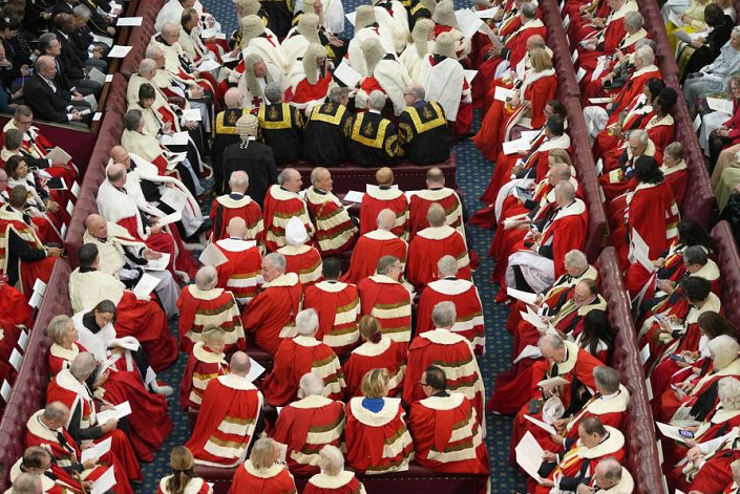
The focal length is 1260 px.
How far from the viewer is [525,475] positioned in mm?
10449

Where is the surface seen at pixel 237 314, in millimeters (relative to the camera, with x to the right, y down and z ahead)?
(-1135, 577, 10827)

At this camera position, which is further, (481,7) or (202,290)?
(481,7)

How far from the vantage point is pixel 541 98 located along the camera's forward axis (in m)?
13.3

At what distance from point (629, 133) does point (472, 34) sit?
115 inches

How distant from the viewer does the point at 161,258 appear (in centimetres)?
1164

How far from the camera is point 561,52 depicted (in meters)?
13.9

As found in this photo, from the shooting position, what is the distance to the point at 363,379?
31.5 feet

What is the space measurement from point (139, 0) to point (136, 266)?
5.00m

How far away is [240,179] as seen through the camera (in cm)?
1178

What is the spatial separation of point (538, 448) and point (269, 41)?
20.7ft

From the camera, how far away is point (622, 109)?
13196 mm

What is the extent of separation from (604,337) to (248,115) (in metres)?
4.44

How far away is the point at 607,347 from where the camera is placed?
33.0 ft

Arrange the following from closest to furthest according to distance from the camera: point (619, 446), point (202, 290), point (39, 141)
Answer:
point (619, 446) → point (202, 290) → point (39, 141)

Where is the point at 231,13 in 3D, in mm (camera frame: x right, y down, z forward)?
(-1848, -3122, 16783)

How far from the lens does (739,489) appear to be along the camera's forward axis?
28.2 feet

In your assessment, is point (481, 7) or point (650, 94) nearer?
point (650, 94)

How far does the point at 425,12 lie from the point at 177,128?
3334 millimetres

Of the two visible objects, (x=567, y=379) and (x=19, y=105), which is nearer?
(x=567, y=379)

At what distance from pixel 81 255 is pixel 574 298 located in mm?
4218

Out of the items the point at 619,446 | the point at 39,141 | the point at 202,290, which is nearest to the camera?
the point at 619,446

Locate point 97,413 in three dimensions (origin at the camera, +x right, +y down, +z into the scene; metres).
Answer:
(-2.16, 1.32, 9.99)
